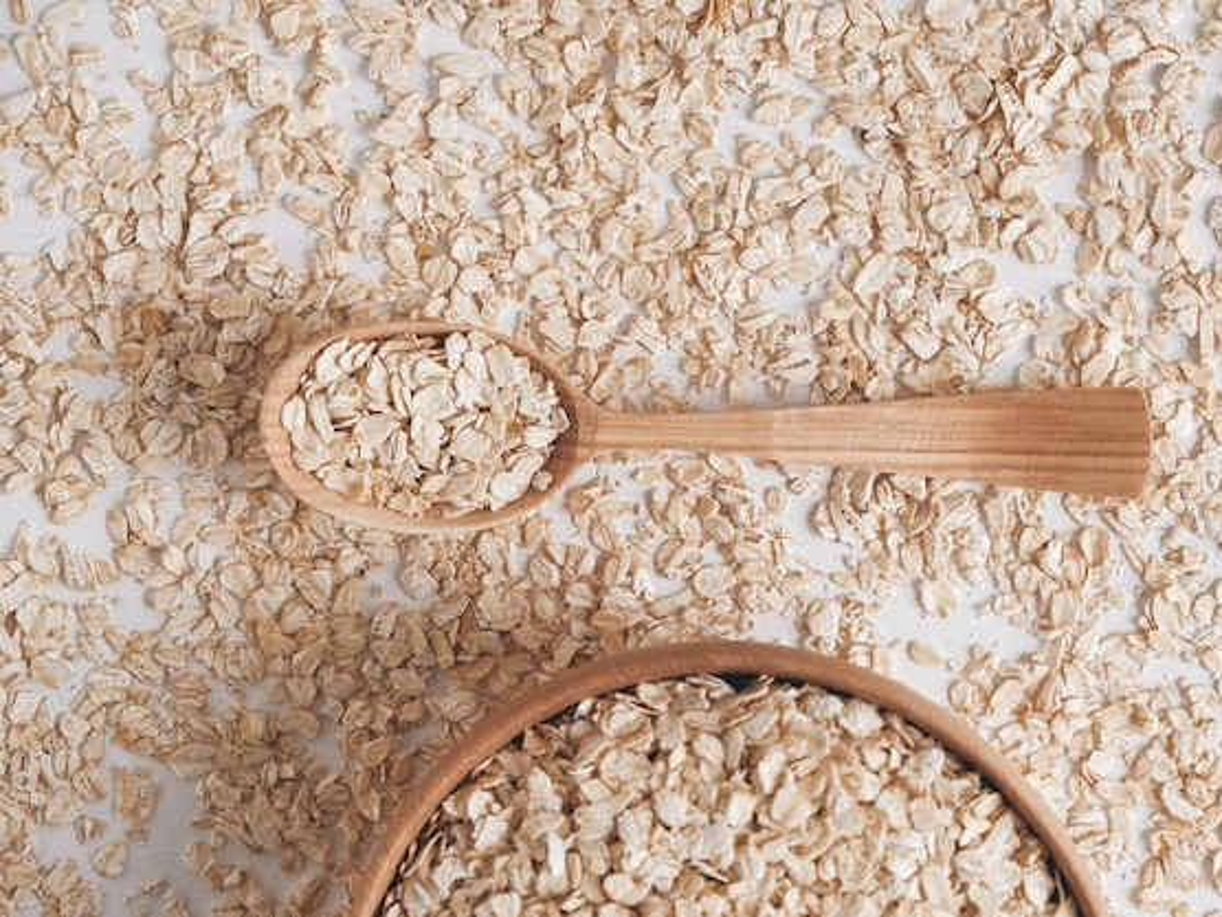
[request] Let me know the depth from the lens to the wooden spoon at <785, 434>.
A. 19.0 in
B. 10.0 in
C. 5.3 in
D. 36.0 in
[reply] A. 19.0 in
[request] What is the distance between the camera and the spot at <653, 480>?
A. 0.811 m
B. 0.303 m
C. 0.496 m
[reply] C. 0.496 m
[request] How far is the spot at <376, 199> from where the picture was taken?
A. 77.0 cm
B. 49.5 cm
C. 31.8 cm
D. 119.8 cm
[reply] B. 49.5 cm
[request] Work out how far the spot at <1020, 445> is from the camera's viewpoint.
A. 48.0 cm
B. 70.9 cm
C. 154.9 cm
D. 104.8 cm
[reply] A. 48.0 cm
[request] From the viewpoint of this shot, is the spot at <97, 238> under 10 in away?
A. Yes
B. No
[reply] B. No
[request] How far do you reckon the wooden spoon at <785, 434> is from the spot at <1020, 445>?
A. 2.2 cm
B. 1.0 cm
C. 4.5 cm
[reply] C. 4.5 cm
